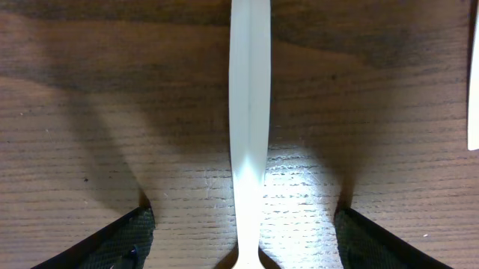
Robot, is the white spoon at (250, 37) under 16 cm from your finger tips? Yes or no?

Yes

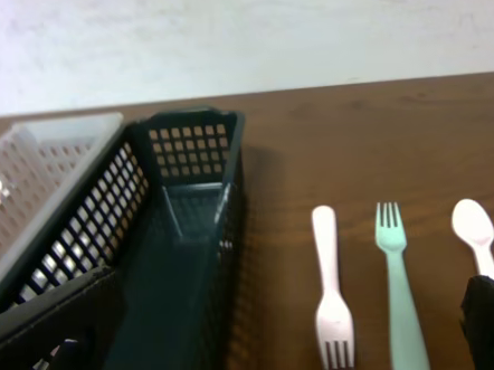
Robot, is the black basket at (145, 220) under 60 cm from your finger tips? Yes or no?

Yes

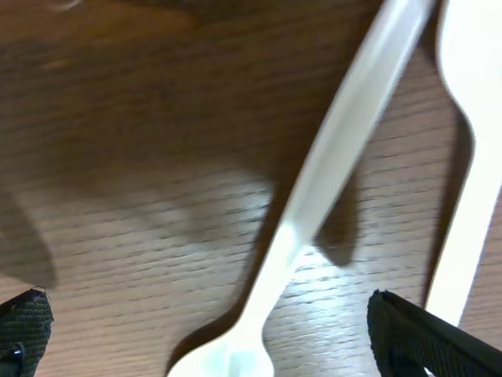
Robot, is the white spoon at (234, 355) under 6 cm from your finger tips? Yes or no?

Yes

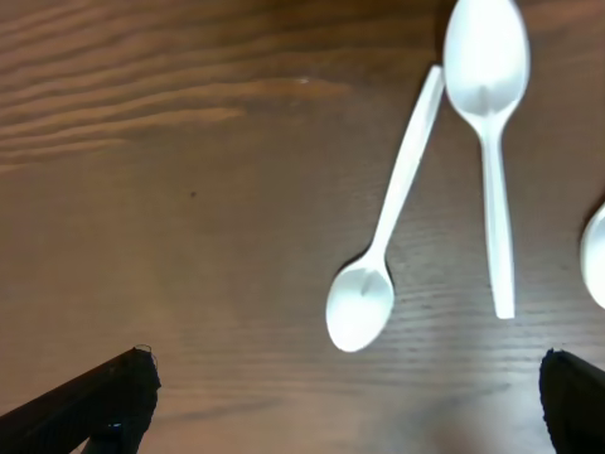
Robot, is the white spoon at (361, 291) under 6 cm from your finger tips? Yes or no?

No

